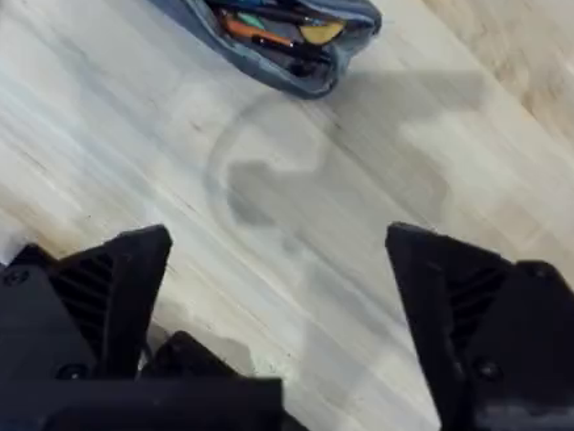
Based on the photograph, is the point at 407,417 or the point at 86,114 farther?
the point at 407,417

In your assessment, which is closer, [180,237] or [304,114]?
[304,114]

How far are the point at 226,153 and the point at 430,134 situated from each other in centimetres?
18.6

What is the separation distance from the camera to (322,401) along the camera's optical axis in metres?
0.520

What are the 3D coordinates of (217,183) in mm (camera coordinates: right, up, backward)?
(-66, 31, -452)

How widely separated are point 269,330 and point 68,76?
310 mm

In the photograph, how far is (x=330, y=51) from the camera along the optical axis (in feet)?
1.260

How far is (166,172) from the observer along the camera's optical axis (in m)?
0.450

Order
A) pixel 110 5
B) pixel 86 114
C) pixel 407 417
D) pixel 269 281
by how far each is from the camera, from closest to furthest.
pixel 110 5
pixel 86 114
pixel 269 281
pixel 407 417

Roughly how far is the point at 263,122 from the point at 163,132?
0.093 m

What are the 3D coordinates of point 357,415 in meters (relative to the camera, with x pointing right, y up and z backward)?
(0.076, -0.215, -0.524)

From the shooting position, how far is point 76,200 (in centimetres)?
45.9

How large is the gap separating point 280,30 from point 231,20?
0.039 metres

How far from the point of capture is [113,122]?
1.434 feet

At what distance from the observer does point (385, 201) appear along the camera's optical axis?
0.455 metres

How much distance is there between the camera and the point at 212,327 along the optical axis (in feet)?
1.629

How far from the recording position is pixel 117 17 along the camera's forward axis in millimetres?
411

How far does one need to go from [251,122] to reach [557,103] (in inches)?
10.67

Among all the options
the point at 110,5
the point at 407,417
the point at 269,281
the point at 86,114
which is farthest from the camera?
the point at 407,417

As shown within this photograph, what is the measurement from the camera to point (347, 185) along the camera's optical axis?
45.1 cm

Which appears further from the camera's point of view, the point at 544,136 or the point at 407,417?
the point at 407,417

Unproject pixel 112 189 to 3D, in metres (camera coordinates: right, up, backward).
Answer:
(-0.167, 0.025, -0.456)

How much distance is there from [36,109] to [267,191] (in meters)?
0.226
